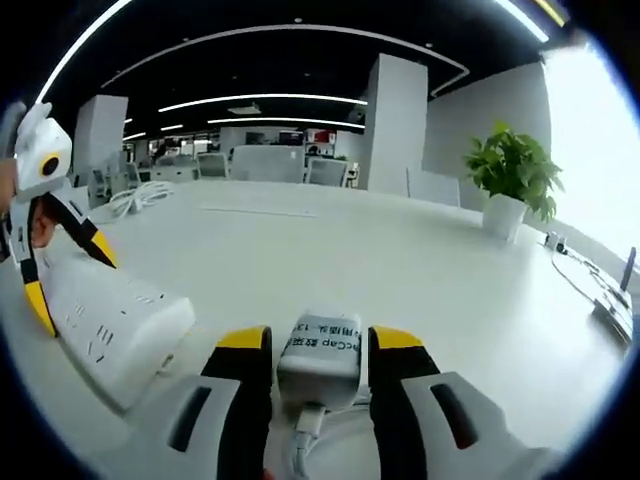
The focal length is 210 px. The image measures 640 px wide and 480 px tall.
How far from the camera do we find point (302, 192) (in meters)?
0.707

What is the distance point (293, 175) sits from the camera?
47.76 inches

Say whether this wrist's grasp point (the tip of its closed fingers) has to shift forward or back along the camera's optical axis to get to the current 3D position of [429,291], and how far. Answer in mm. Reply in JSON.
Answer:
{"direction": "forward", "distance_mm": 71}

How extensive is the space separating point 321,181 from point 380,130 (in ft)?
3.302

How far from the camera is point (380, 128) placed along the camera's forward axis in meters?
2.256

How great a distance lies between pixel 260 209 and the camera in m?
0.445

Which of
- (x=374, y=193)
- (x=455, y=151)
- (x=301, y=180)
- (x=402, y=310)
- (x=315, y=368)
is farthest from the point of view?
(x=455, y=151)

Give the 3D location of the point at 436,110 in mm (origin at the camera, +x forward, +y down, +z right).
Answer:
(2667, -2176, 1957)

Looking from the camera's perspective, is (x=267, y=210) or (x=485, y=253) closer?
(x=485, y=253)

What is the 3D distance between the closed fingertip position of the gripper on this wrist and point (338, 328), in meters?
0.031

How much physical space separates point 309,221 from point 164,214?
32.0 cm

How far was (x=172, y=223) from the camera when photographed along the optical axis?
32.1 centimetres

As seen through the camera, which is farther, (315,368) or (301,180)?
(301,180)

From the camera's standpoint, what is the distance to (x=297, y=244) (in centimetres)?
28.5

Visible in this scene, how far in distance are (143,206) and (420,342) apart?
0.616 metres

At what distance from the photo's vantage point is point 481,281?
222 mm

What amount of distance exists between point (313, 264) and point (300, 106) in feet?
17.367

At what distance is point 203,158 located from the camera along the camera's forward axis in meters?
2.186

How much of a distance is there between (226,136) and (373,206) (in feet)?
17.593

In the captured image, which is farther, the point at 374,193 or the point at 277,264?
the point at 374,193

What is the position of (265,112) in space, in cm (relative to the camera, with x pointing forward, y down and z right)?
(443.0, -315.1, -134.6)

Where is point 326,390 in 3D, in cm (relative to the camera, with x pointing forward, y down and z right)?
(7.5, 6.5, 0.3)

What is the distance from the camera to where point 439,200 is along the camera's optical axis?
3.700ft

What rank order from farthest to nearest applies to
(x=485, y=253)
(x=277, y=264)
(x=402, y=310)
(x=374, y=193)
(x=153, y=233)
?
(x=374, y=193) > (x=485, y=253) > (x=153, y=233) > (x=277, y=264) > (x=402, y=310)

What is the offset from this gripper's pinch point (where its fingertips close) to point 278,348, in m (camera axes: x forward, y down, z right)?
(-0.003, 0.016, -0.039)

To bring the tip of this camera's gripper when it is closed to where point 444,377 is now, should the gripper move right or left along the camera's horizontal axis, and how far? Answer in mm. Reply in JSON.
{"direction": "right", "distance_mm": 32}

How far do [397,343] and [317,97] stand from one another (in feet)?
16.363
